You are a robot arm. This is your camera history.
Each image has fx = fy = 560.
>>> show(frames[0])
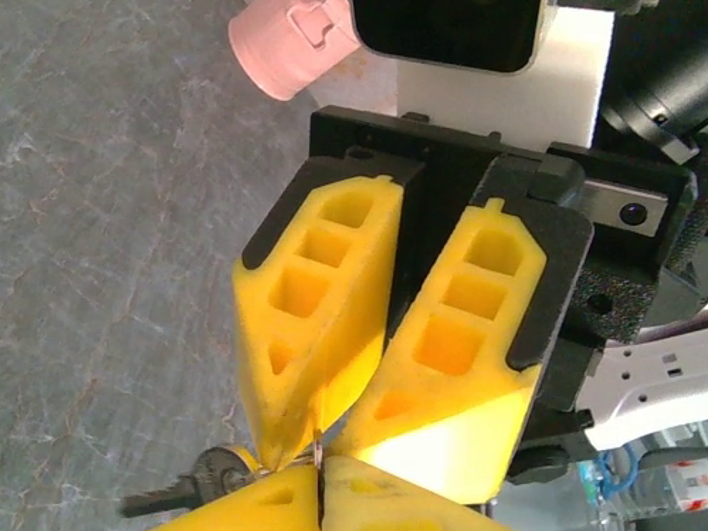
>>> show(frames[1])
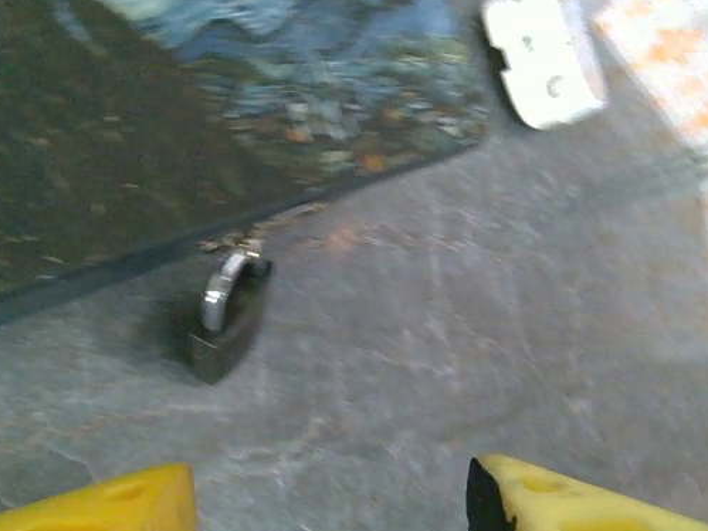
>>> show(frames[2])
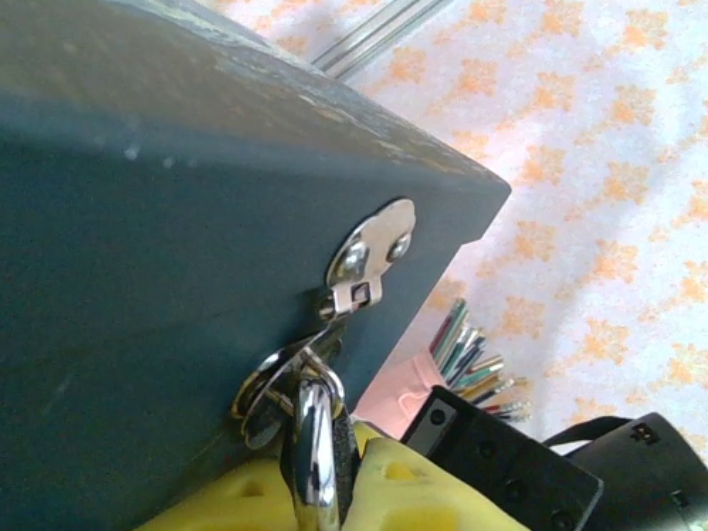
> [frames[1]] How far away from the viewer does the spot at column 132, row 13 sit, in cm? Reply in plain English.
9.2 cm, roughly.
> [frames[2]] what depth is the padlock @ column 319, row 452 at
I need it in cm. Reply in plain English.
Its depth is about 7.3 cm.
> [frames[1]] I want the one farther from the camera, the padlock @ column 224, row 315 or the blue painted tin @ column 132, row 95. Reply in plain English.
I'd go with the padlock.
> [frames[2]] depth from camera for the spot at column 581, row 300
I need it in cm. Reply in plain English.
It's about 67.4 cm away.
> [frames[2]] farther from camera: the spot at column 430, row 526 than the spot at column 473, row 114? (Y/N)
N
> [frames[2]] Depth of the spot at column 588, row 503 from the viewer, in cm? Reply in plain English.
16.1 cm from the camera.
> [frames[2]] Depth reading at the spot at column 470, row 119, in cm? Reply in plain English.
Its depth is about 72.8 cm.
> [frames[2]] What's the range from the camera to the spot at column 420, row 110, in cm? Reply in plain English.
74.4 cm.
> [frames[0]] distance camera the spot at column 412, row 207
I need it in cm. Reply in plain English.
Close to 14.0 cm.
